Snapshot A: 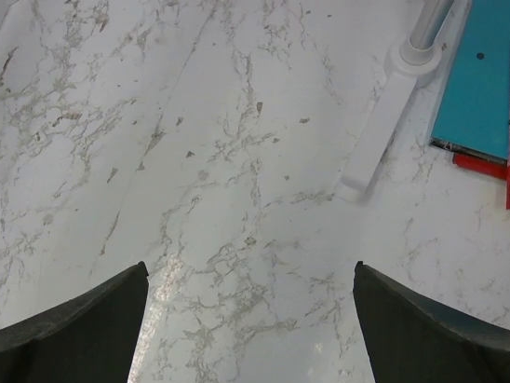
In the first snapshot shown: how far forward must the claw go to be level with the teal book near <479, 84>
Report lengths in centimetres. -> Around 28.6 centimetres.
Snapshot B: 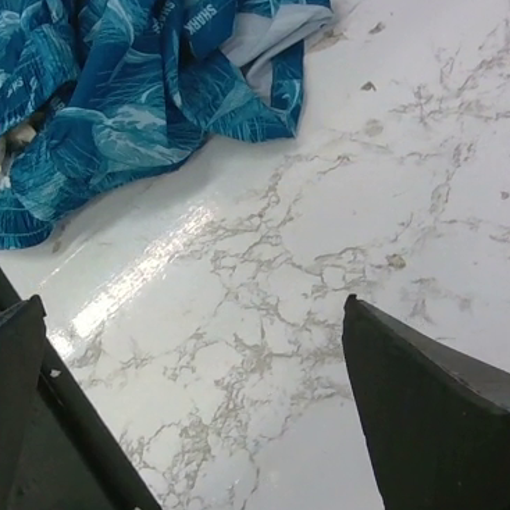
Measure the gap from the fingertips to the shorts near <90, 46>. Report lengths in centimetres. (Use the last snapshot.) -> Around 27.3 centimetres.
